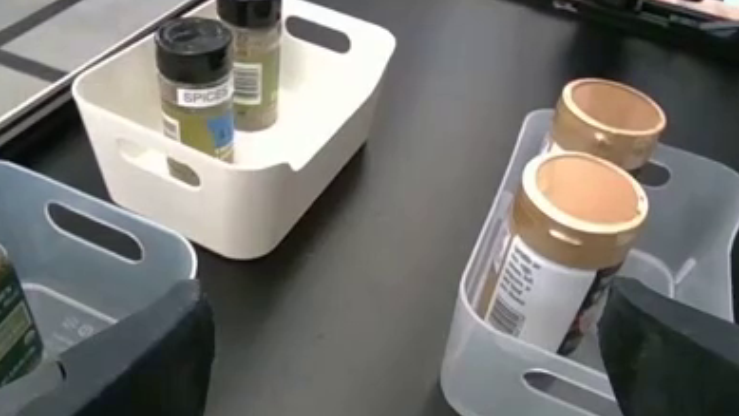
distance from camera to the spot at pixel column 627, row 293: 99 mm
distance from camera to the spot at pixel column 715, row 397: 78 mm
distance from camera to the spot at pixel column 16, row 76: 1979 mm
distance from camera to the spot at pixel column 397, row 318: 372 mm
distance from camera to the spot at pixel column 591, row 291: 302 mm
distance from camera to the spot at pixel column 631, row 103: 358 mm
